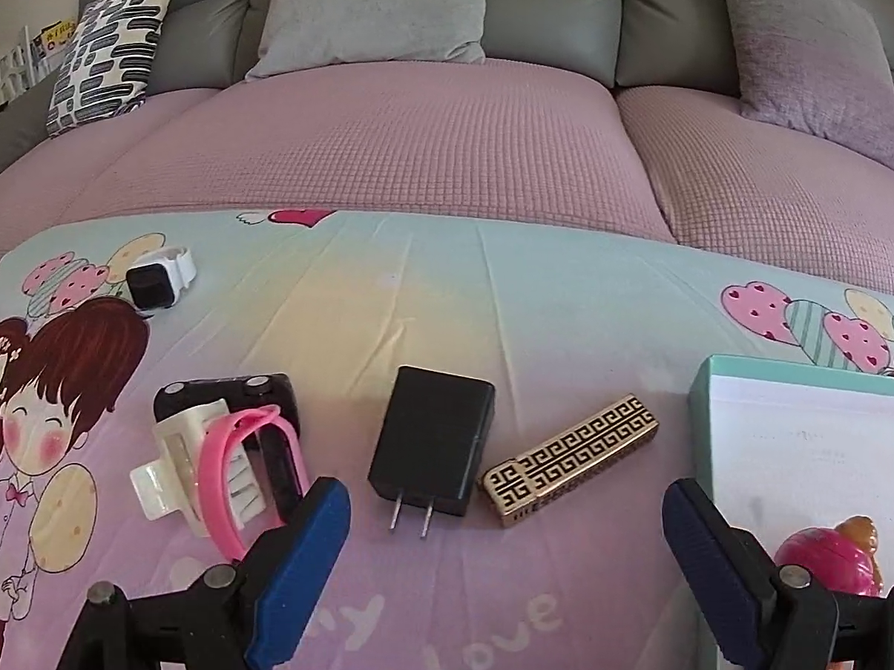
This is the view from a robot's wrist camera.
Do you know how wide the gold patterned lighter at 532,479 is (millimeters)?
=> 21 millimeters.
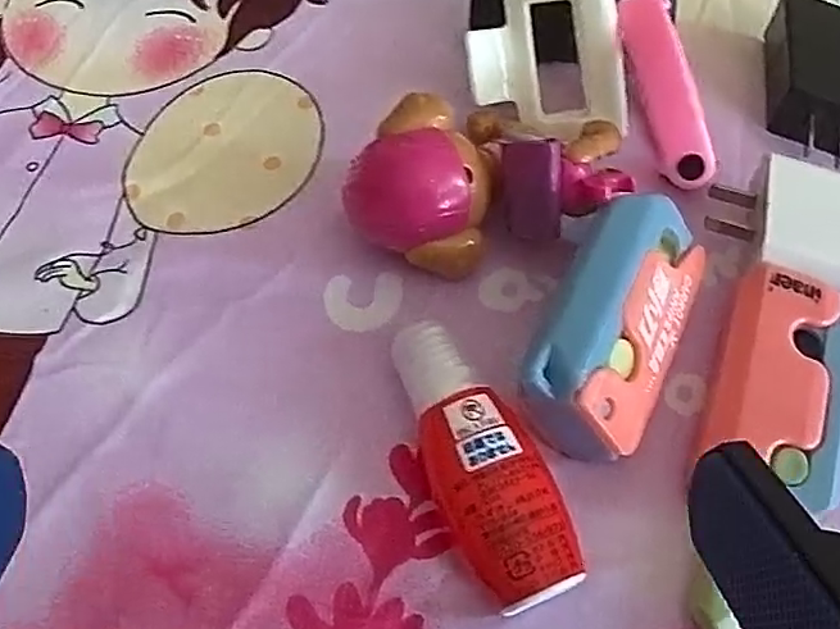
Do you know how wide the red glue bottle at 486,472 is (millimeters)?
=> 26 millimeters.
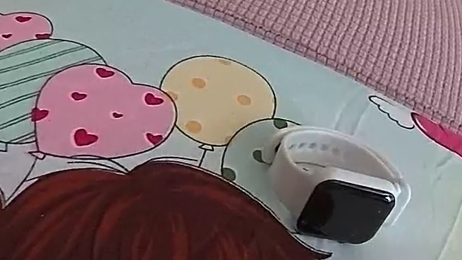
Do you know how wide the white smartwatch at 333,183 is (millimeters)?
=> 58 millimeters.
